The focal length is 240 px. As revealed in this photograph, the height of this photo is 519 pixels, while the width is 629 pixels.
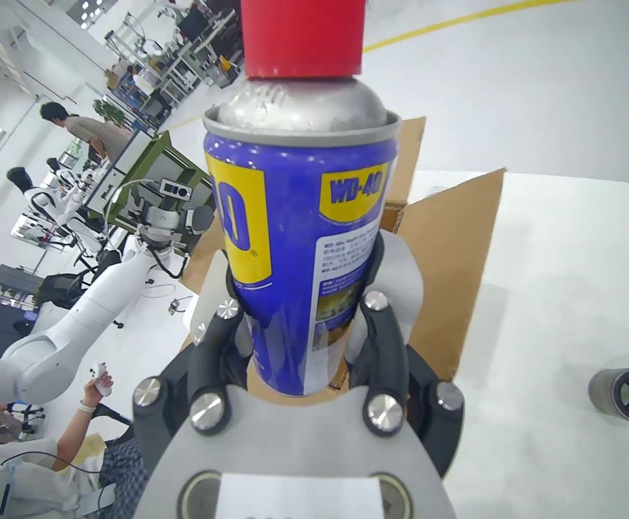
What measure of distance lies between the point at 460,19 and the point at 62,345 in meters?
2.973

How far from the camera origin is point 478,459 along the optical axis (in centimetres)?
26.5

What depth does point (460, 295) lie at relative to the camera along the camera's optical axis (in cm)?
16.5

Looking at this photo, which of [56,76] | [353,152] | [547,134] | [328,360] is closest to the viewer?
[353,152]

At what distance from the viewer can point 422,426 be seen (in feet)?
0.200

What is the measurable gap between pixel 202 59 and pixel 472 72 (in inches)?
167.43

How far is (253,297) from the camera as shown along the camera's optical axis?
0.091 meters

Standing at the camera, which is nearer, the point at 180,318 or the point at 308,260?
the point at 308,260

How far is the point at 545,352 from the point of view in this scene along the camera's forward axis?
0.269 metres

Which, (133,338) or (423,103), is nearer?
(423,103)

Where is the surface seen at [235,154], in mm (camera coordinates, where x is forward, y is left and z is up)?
(61, 18, 25)

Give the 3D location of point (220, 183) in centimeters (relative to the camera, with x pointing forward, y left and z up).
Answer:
(7.0, 2.5, 1.9)

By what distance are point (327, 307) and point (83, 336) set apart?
61.5cm

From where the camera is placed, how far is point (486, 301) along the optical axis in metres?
0.329

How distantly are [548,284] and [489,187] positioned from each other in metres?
0.245

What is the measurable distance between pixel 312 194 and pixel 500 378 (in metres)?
0.393

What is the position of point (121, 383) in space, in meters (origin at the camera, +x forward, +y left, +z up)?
(1.910, 1.554, -1.154)

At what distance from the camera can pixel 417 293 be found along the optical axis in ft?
0.277

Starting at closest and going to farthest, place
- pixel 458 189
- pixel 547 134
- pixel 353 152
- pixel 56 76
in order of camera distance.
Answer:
pixel 353 152
pixel 458 189
pixel 547 134
pixel 56 76

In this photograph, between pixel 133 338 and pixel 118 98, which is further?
pixel 118 98

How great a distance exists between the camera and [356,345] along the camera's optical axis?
87 mm

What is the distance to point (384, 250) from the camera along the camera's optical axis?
3.70 inches

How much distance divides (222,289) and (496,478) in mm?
412
